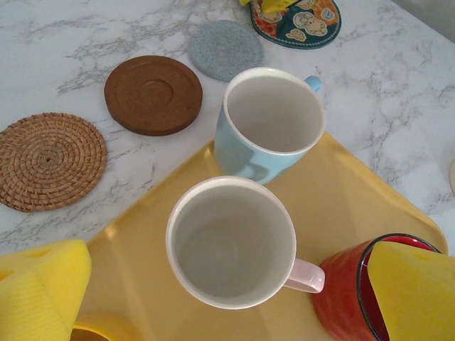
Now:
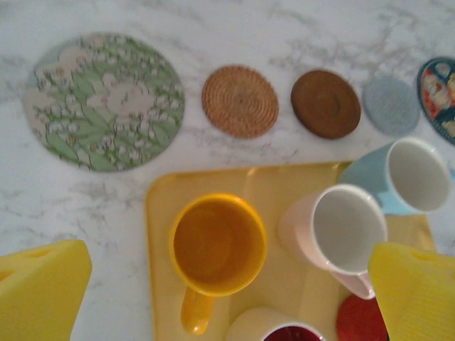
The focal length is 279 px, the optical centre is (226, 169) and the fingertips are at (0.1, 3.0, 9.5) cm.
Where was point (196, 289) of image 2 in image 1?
out of view
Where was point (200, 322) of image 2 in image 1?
out of view
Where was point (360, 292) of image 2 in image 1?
[309, 290]
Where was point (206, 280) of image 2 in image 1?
out of view
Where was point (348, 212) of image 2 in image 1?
[234, 205]
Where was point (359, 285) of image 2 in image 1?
[302, 285]
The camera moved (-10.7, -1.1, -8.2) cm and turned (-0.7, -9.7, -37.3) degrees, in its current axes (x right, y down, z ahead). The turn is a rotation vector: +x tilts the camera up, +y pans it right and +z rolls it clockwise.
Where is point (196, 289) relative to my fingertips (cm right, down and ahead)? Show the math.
Match in image 1: out of view, so can't triangulate
Depth ≈ 21.0 cm
Right of the camera = (x - centre x) · depth / focal length = (196 - 226) · 21.0 / 279 = -2.3 cm
Down from the camera = (y - centre y) · depth / focal length = (289 - 169) · 21.0 / 279 = 9.0 cm
Offset = (right, down, depth) - fingertips = (-2.3, 9.0, 21.0) - (0.1, 3.0, 9.5) = (-2.4, 6.0, 11.5) cm
Is that point where the fingertips would close? no
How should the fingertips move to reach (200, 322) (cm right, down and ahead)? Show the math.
Match in image 1: out of view, so can't triangulate
Depth ≈ 21.8 cm
Right of the camera ≈ -2.1 cm
Down from the camera ≈ 12.1 cm
Offset = (right, down, depth) - fingertips = (-2.1, 12.1, 21.8) - (0.1, 3.0, 9.5) = (-2.2, 9.1, 12.3) cm
Is that point where the fingertips would close? no
